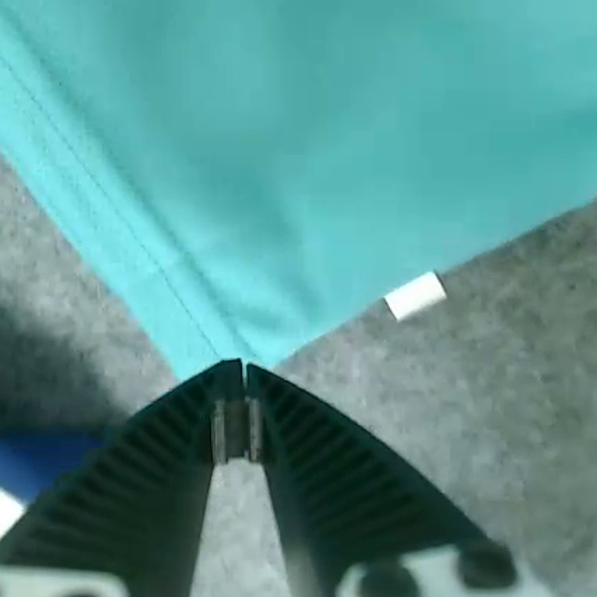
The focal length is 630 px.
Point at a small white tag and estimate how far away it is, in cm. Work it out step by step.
Position in the image: (414, 296)
Edges: (389, 310), (443, 283)
Size in pixels = sqrt((443 - 389)**2 + (310 - 283)**2) = 60 px
Actual size ~ 1.6 cm
Depth = focal length * actual size / size in pixels = 630 * 1.6 / 60 = 16.8 cm
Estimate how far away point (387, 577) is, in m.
0.07
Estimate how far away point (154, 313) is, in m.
0.17
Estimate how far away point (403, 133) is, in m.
0.15
